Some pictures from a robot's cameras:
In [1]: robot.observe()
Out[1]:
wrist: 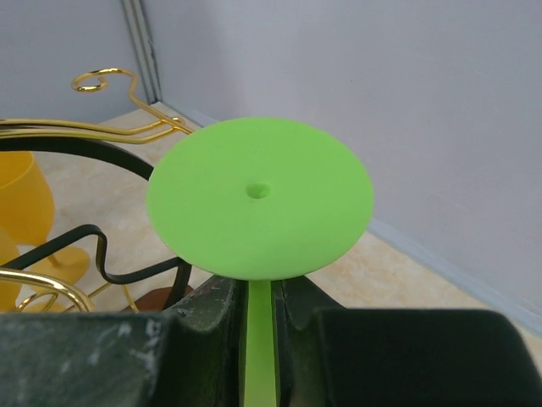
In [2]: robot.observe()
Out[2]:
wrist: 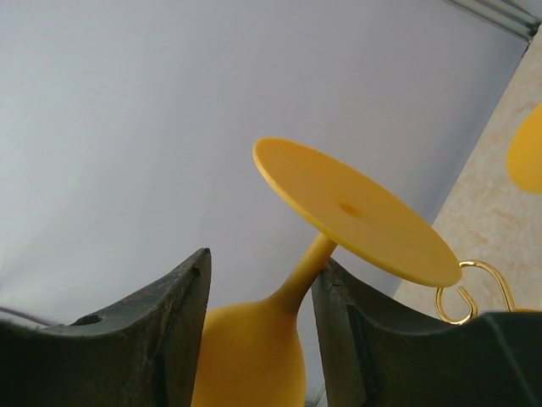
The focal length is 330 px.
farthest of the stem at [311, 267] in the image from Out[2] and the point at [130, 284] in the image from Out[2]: The point at [130, 284] in the image from Out[2].
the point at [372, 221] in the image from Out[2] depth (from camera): 113mm.
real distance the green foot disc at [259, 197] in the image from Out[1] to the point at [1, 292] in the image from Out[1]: 322mm.
